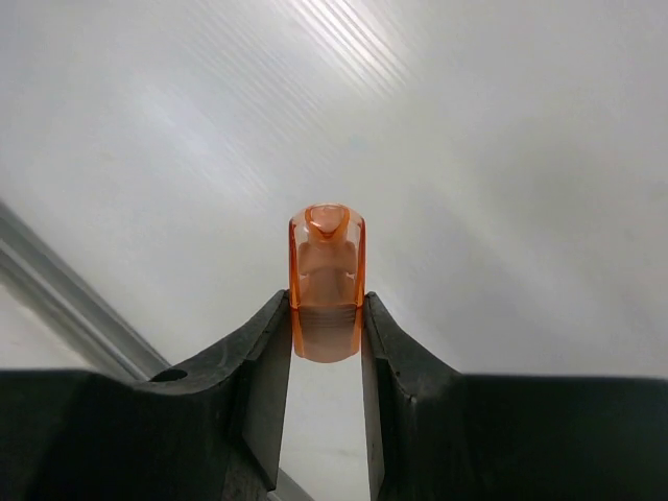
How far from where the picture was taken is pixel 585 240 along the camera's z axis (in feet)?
0.861

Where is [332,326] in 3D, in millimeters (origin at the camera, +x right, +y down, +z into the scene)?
(-4, 27, 140)

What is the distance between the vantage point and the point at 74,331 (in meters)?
0.383

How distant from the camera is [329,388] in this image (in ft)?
1.117

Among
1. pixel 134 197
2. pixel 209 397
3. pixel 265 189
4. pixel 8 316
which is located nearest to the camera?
pixel 209 397

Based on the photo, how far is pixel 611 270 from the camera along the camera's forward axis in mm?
264

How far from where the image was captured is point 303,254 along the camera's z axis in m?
0.124

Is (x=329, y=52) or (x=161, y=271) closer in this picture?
(x=329, y=52)

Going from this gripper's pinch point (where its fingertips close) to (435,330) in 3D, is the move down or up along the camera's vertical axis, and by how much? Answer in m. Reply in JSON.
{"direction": "down", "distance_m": 0.042}

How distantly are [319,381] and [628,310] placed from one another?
23.2 cm

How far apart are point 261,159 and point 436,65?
133 mm

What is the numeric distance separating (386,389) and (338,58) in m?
0.243

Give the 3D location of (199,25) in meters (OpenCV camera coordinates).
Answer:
(-0.097, -0.150, 0.274)

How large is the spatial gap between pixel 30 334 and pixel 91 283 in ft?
0.310

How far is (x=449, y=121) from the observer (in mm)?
259

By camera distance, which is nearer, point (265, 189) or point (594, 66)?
point (594, 66)

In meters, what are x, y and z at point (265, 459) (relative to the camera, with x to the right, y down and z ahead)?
(-0.017, 0.047, 0.090)

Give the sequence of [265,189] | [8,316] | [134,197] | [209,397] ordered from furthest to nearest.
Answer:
[8,316], [134,197], [265,189], [209,397]

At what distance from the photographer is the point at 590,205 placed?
25.5 cm

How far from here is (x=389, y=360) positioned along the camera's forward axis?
8.4 cm

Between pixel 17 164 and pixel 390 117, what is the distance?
0.316m

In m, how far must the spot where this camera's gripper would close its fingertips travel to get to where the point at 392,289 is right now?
0.158

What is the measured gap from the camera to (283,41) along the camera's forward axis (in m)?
0.265

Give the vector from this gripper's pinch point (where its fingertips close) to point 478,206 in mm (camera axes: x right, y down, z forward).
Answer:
(95, -46, 121)

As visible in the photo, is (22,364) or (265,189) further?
(22,364)

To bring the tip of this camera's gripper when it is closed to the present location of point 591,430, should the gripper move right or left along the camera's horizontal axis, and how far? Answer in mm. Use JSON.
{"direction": "right", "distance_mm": 25}

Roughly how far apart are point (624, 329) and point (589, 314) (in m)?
0.025
